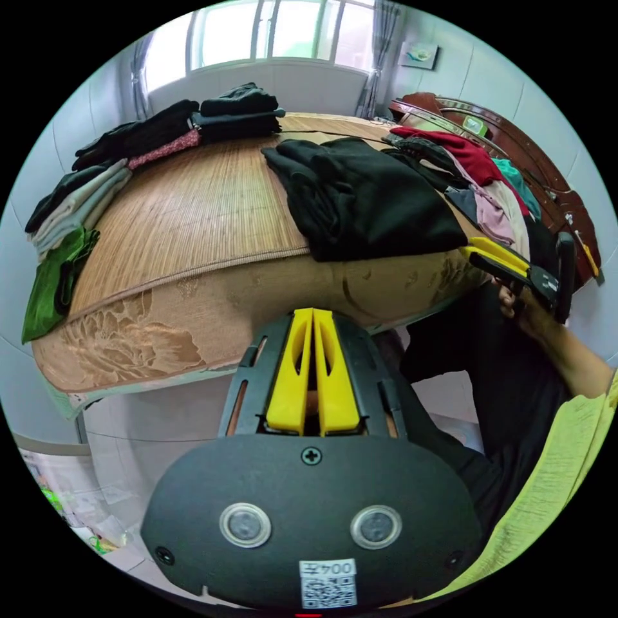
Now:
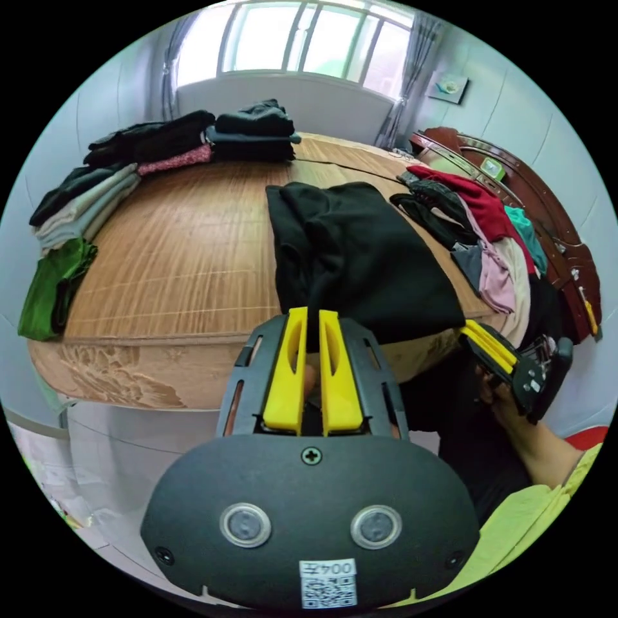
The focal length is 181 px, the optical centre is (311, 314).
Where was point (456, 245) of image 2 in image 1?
[448, 188]
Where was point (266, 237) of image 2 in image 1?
[270, 185]
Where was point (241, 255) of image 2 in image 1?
[249, 200]
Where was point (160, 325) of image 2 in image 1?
[174, 265]
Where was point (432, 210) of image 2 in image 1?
[421, 161]
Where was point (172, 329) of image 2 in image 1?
[187, 265]
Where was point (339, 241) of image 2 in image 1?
[344, 172]
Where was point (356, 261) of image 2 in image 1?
[360, 184]
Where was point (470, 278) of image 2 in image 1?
[466, 213]
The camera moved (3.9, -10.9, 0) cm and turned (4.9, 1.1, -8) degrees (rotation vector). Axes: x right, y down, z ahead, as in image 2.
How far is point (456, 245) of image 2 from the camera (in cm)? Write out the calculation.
Match in image 1: (448, 188)
Lens distortion: too large to triangulate
Depth by eye: about 54.2 cm
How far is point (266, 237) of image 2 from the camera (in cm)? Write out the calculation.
Match in image 1: (270, 185)
Lens distortion: too large to triangulate
Depth by eye: about 38.4 cm
